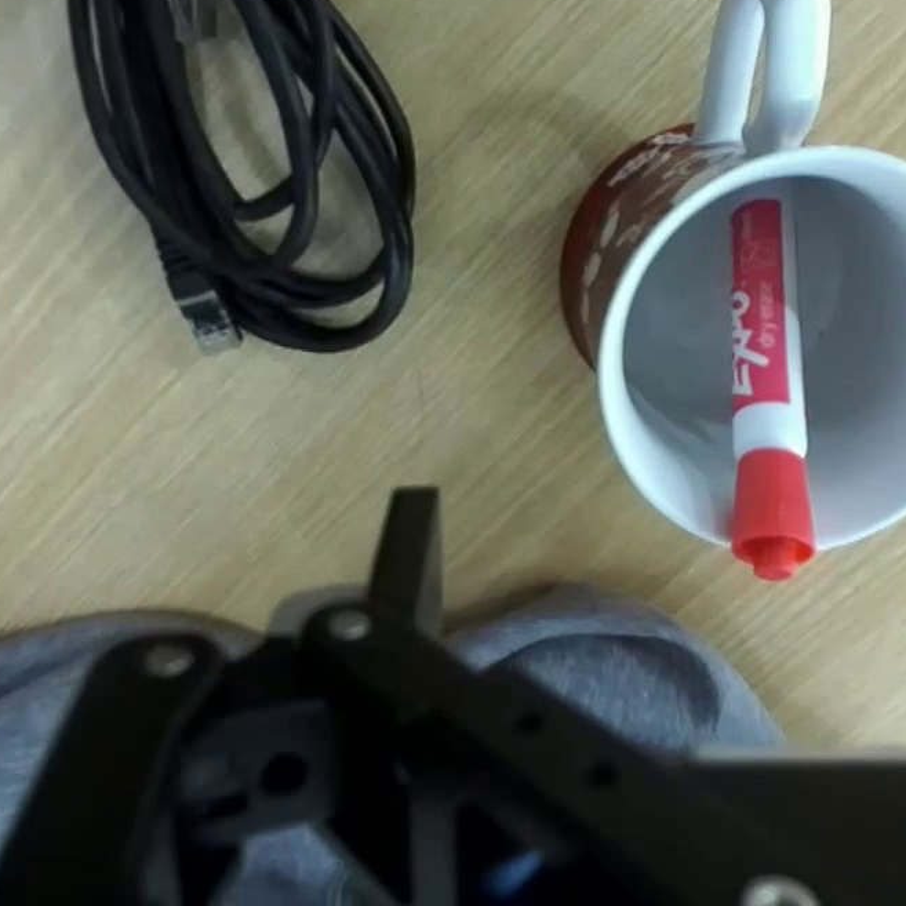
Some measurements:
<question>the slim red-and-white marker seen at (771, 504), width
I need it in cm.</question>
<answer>1.5 cm</answer>
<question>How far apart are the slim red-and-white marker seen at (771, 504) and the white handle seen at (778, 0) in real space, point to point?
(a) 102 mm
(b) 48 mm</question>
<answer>(a)</answer>
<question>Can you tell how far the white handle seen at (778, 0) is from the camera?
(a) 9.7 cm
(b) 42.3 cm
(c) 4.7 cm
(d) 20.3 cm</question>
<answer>(d)</answer>
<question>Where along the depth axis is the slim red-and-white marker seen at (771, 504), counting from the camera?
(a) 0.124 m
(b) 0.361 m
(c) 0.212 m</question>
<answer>(c)</answer>
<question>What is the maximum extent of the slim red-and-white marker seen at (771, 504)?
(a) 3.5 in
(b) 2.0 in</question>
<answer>(a)</answer>
